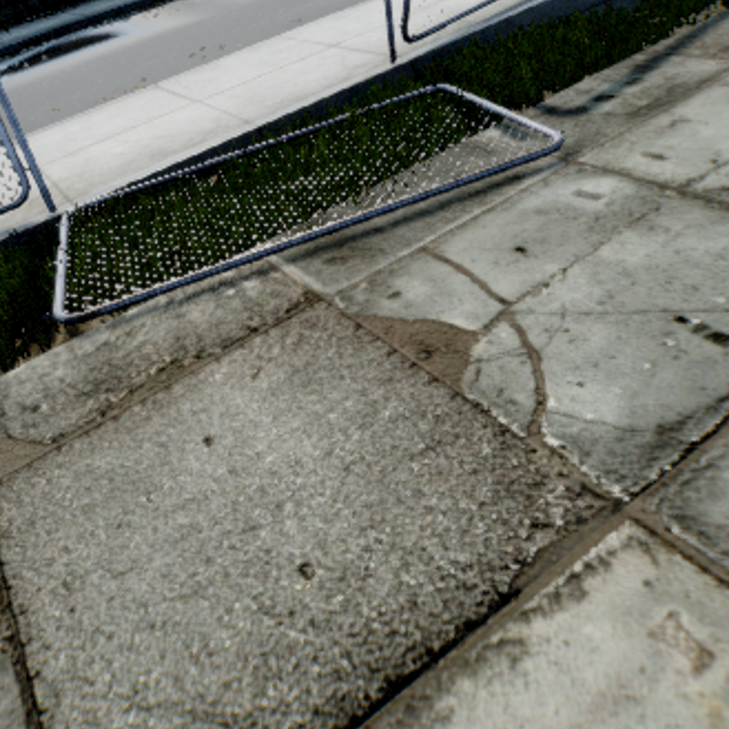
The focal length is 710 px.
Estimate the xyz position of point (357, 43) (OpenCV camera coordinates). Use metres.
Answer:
(-0.09, -3.85, 8.05)

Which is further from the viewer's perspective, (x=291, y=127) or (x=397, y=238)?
(x=291, y=127)

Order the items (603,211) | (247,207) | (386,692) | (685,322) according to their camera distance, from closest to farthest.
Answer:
(386,692) < (685,322) < (603,211) < (247,207)

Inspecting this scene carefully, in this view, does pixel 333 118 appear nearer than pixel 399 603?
No

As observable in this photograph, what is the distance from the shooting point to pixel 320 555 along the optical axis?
272cm

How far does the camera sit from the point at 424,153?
5.14 metres

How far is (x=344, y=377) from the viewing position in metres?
3.46

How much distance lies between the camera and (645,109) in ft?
16.7

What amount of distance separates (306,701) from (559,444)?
52.2 inches

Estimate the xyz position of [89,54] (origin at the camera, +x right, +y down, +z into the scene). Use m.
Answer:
(-5.04, -5.69, 11.98)

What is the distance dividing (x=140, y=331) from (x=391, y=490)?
2.01 m

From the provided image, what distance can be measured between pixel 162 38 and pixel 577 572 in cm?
1199

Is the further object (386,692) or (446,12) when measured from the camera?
(446,12)

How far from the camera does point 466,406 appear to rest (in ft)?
10.4

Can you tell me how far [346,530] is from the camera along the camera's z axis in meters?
2.78

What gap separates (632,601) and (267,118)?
5.55 metres

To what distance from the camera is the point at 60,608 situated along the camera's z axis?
2740 mm

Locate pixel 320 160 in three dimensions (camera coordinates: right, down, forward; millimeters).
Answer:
(-360, -1613, 5378)

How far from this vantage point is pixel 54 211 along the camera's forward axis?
5.84 metres

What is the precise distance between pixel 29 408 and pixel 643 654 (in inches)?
120

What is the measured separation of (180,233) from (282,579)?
10.2 ft

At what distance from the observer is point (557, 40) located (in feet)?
21.7

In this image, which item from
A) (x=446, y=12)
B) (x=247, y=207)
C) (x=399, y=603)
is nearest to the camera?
(x=399, y=603)
